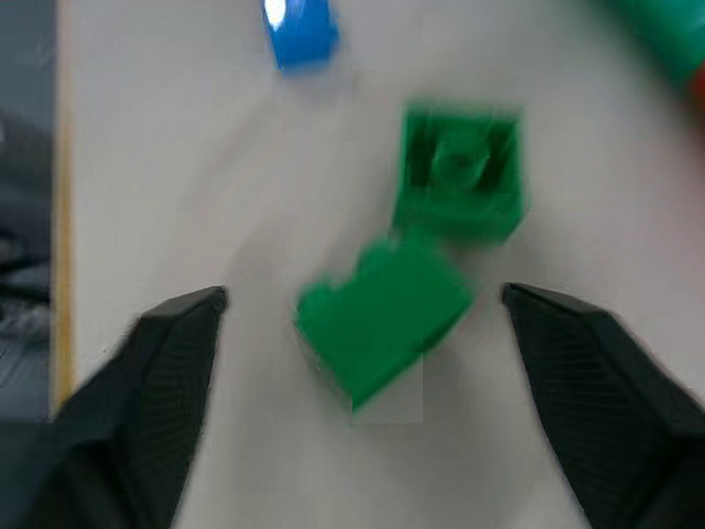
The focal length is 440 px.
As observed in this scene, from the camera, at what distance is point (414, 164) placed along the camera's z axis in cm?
12.2

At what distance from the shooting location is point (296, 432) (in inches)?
4.05

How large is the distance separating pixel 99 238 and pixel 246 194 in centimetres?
4.6

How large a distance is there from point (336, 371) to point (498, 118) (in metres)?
0.08

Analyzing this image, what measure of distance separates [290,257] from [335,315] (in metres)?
0.04

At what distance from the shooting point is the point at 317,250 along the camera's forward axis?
5.00 inches

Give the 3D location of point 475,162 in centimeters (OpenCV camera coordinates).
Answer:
(3.3, -2.6, 11.2)

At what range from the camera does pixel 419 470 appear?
10.0 centimetres

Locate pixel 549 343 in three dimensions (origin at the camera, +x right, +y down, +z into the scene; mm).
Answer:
(39, 15, 83)

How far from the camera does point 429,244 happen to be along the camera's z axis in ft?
0.41

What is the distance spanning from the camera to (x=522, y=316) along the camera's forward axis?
0.314ft

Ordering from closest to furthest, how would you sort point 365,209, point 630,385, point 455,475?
point 630,385 < point 455,475 < point 365,209

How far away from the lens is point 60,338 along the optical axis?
122mm

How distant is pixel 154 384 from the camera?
64 millimetres

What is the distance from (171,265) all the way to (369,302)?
64 mm

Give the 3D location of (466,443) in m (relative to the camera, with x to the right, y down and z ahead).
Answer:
(0.027, 0.041, 0.100)

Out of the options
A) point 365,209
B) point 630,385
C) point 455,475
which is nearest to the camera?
point 630,385

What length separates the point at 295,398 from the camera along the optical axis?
107 mm

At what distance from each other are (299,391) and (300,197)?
0.193 ft

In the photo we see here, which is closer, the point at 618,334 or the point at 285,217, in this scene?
the point at 618,334

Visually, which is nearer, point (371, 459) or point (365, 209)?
point (371, 459)

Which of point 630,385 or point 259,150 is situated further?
point 259,150
